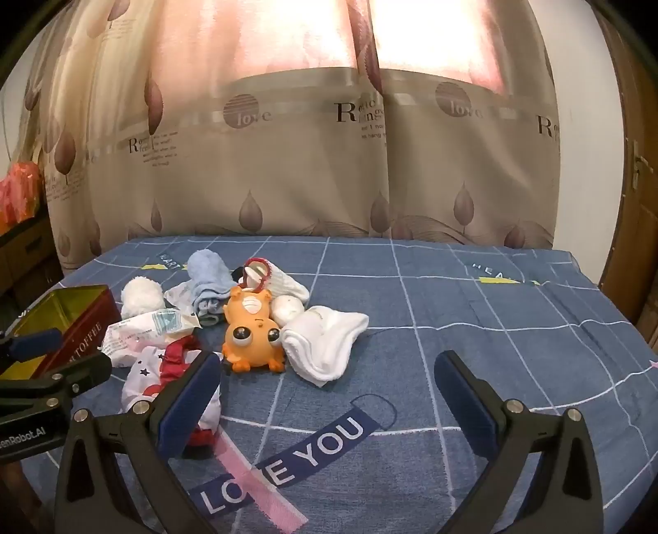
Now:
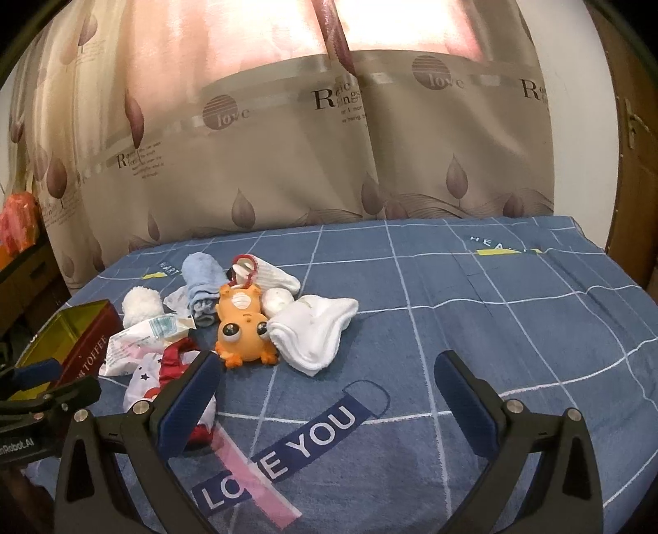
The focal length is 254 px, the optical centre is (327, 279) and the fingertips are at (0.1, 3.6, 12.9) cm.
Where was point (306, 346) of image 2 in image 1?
[318, 356]
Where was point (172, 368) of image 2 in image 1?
[175, 366]
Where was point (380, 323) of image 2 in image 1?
[386, 340]
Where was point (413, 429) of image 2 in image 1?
[420, 442]
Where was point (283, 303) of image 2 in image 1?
[295, 311]
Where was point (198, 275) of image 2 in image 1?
[205, 273]
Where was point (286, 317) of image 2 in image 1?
[300, 326]
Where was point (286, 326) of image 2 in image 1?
[300, 335]
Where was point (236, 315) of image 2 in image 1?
[247, 318]
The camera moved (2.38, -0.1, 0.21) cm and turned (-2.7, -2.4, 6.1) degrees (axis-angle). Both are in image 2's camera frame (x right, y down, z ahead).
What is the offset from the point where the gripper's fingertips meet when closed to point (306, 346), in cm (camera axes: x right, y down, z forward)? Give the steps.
In image 1: (318, 356)
Lens distortion: small
Without the rotation = (318, 356) rotated by (2.7, 2.4, -6.1) degrees = (336, 343)
Shift in x = 336 - 306 = 30 px
Pixels from centre = 336 - 327 = 9 px
Depth = (focal length * move right - pixels from centre * move ahead) / shift = (254 * 2.38 - 9 * 0.21) / 30 = (604.52 - 1.89) / 30 = 602.63 / 30 = 20.1 cm
Right of the camera ~ -1.7 cm
Down from the camera ~ 5.5 cm
Offset = (right, down, depth) - fingertips = (-1.7, 5.5, 20.1) - (0.1, 3.6, 12.9) = (-1.8, 1.9, 7.2) cm
Between the fingers? no
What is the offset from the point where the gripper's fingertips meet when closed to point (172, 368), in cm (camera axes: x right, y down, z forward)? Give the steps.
In image 1: (175, 366)
Lens distortion: too large to triangulate
Depth ~ 18.1 cm
Right of the camera ~ -13.4 cm
Down from the camera ~ 7.8 cm
Offset = (right, down, depth) - fingertips = (-13.4, 7.8, 18.1) - (0.1, 3.6, 12.9) = (-13.5, 4.2, 5.2) cm
Between the fingers? no
